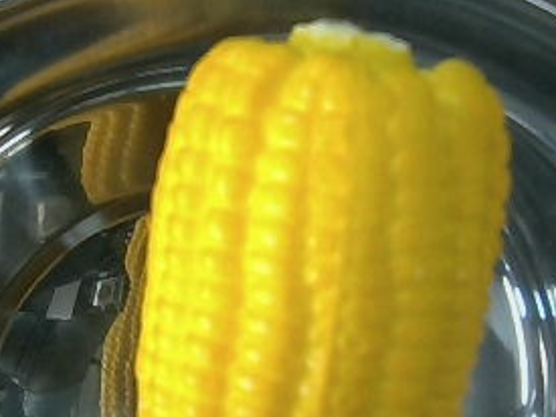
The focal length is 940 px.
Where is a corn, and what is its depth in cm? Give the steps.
Location: (332, 183)
Edge pixels: (142, 322), (465, 387)
Size in the image = √((465 - 142)² + (387 - 322)²) = 329 px
Real size ≈ 4.8 cm
Depth = focal length · real size / size in the image = 940 · 4.8 / 329 = 13.7 cm
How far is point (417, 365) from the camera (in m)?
0.130
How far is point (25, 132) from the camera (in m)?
0.195
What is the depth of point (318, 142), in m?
0.126
